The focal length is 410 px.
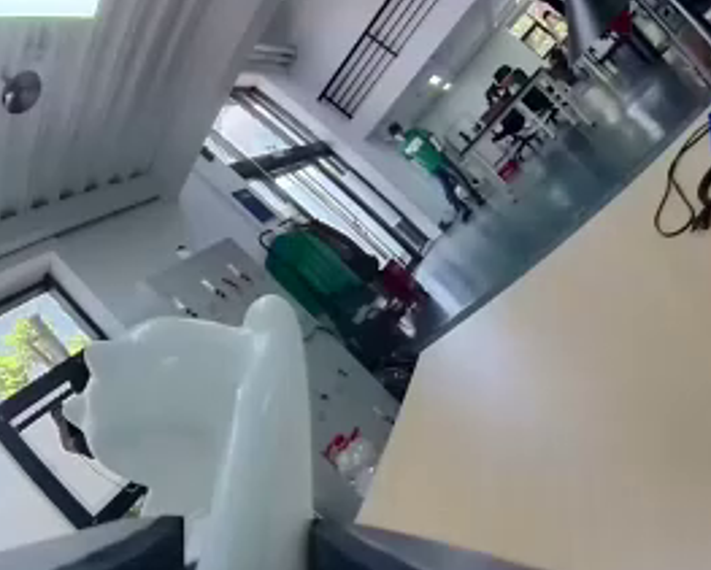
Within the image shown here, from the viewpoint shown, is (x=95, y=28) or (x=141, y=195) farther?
(x=141, y=195)

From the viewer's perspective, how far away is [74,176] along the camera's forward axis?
2.078 meters

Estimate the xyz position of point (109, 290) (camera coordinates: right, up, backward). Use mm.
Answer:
(-1383, -12, -2041)

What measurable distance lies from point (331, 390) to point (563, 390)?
183.3 cm

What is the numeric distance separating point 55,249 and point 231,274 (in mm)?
1068

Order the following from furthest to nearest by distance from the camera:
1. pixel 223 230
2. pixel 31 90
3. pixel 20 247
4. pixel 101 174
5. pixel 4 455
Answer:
1. pixel 223 230
2. pixel 101 174
3. pixel 20 247
4. pixel 4 455
5. pixel 31 90

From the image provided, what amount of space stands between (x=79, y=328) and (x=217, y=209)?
1.464 metres

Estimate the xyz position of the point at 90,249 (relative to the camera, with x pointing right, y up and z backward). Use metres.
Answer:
(-1.566, 0.242, -2.113)

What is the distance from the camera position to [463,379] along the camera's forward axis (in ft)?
2.614

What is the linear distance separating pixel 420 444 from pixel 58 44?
2065mm

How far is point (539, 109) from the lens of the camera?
455.9 cm

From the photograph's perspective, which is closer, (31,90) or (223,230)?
(31,90)

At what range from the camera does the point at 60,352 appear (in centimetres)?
185.1

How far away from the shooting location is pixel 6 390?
153.4cm

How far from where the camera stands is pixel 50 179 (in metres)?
1.905

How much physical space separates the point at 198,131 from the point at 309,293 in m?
1.359

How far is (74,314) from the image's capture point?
2.025m

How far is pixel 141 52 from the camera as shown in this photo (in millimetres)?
1861

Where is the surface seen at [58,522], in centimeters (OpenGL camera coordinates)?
(-132.3, -111.3, -136.6)

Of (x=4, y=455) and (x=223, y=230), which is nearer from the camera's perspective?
(x=4, y=455)

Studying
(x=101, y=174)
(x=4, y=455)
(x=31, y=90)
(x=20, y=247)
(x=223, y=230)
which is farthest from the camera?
(x=223, y=230)

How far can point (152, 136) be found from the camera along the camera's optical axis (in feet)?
8.149

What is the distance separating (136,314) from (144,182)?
114.7 centimetres
